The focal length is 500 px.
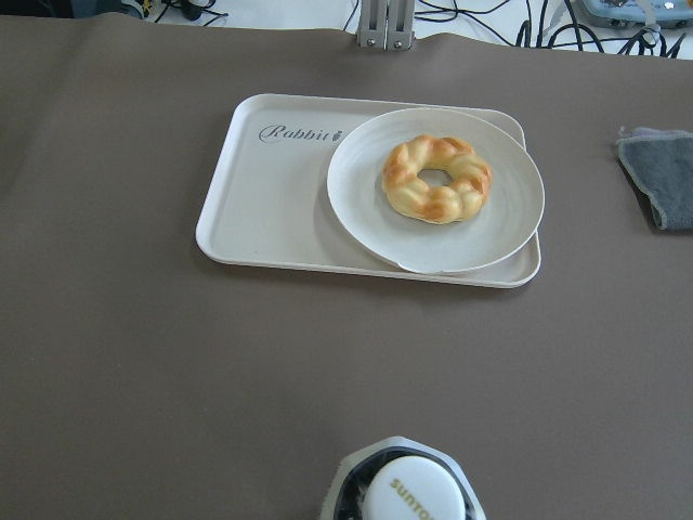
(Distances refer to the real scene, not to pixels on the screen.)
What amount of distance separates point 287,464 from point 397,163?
0.919ft

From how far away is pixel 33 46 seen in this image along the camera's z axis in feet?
2.037

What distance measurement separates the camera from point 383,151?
1.697 feet

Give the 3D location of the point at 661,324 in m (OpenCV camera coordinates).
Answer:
(0.262, 0.051, 0.420)

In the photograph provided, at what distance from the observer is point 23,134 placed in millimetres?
535

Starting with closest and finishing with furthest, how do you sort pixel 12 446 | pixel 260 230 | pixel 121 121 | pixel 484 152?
pixel 12 446
pixel 260 230
pixel 484 152
pixel 121 121

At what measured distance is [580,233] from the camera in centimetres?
47.0

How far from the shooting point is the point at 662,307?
429mm

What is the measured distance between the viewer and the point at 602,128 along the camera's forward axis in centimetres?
54.9

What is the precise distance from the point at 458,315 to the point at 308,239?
0.150 m

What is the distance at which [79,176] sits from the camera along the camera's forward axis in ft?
1.651

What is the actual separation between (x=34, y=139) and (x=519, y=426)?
54.7cm

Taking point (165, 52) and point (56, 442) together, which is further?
point (165, 52)

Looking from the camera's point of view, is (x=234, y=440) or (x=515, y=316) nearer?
(x=234, y=440)

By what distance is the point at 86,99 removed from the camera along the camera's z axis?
0.568m

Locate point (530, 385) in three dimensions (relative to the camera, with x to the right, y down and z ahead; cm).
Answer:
(14.2, 9.5, 39.0)

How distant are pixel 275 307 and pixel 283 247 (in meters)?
0.060

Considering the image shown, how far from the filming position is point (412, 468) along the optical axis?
0.567ft

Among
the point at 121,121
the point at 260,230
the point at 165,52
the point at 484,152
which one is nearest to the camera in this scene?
the point at 260,230

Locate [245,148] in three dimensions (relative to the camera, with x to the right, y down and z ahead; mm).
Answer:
(-106, -119, 525)

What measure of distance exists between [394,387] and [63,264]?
309 mm

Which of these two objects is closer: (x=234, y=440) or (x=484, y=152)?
(x=234, y=440)

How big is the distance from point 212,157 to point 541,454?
0.404m
